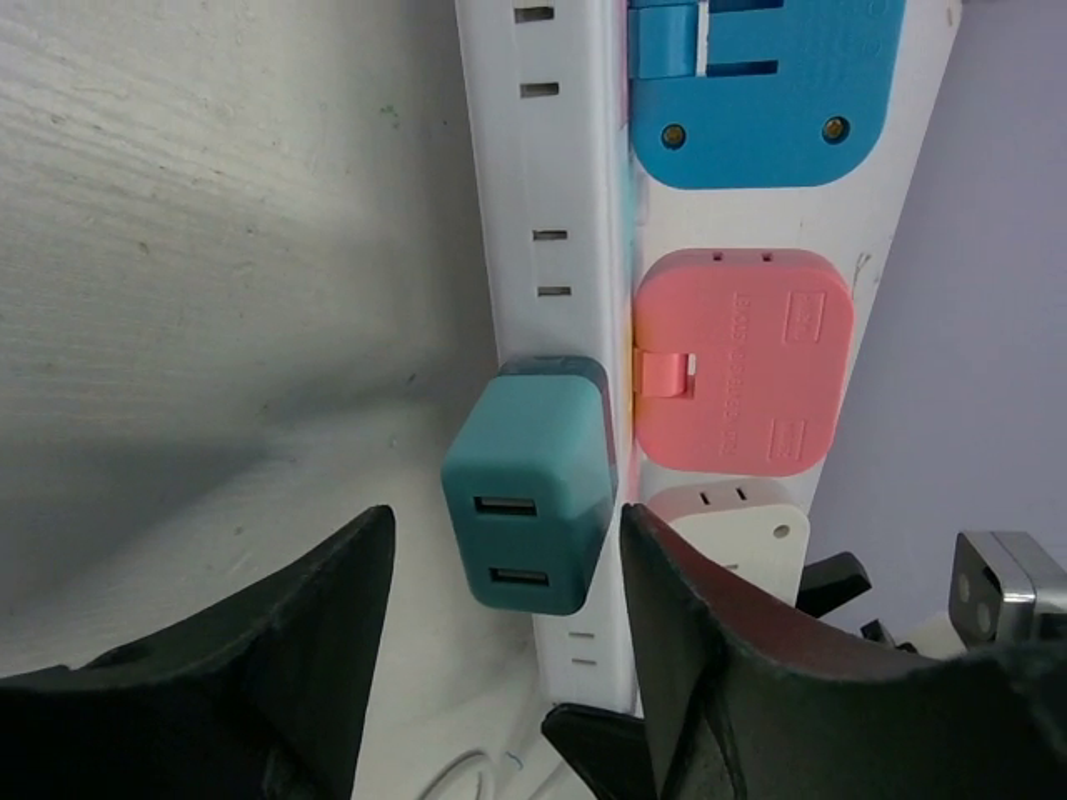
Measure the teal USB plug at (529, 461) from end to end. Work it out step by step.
True size ≈ 5.6 cm
Opposite edges: (529, 359), (529, 610)
Size in the image = 610 − 359 = 251 px
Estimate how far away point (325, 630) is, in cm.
9.7
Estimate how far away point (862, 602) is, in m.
0.66
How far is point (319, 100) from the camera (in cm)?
14.2
